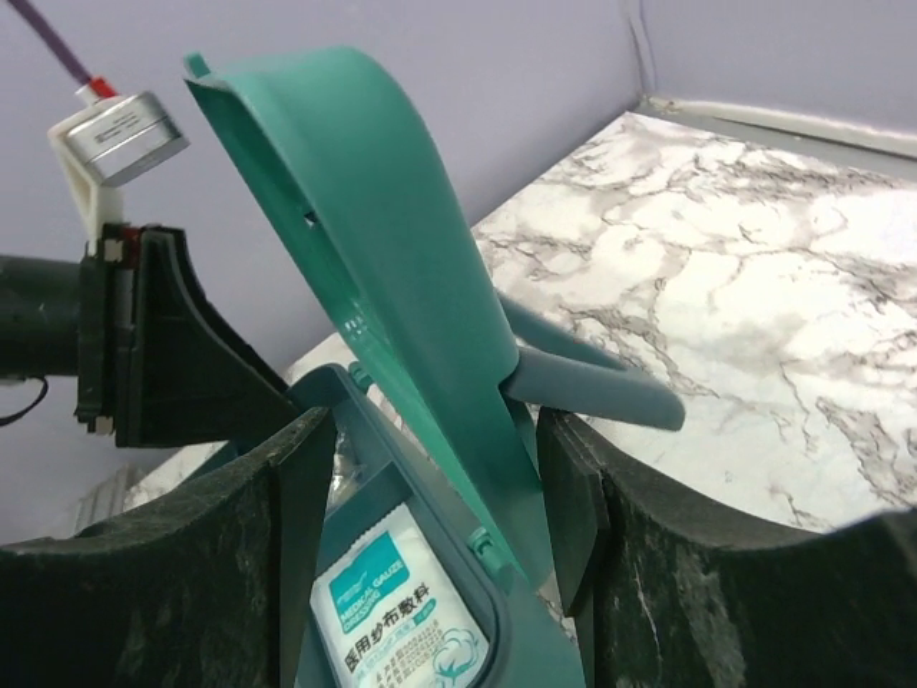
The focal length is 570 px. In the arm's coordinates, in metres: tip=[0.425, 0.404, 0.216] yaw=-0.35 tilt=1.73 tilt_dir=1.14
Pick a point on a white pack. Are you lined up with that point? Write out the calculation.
White pack: pixel (396, 624)
Where the gripper would land if lowered vertically: (634, 667)
Error right in the image ≈ -0.063 m
Error up in the image ≈ -0.007 m, ignoring height (the point only appears above the landing spot because of the viewpoint)
Image right, in the arm's axes = (cos(yaw), sin(yaw)) = (cos(-0.35), sin(-0.35)) = (0.939, -0.343)
Image up, in the arm's axes = (-sin(yaw), cos(yaw)) = (0.343, 0.939)
Move = error right × image right + error up × image up = -0.063 × (0.939, -0.343) + (-0.007) × (0.343, 0.939) = (-0.062, 0.015) m
New position = tip + move = (0.425, 0.404) + (-0.062, 0.015) = (0.363, 0.419) m
Distance to move = √((-0.062)² + 0.015²) = 0.064 m
Lined up (within 0.02 m)? 0.064 ≥ 0.02, so no
